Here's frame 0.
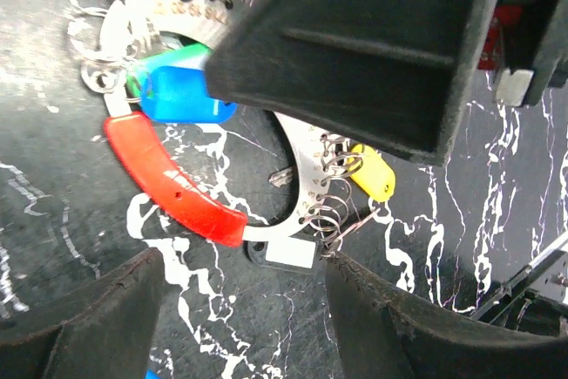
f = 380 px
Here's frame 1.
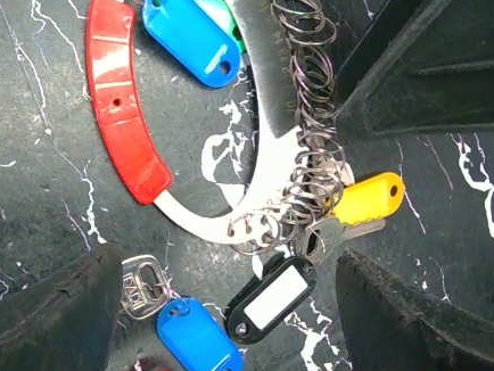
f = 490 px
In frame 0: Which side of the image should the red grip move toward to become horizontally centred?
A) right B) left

A) right

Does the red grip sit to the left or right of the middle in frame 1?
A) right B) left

B) left

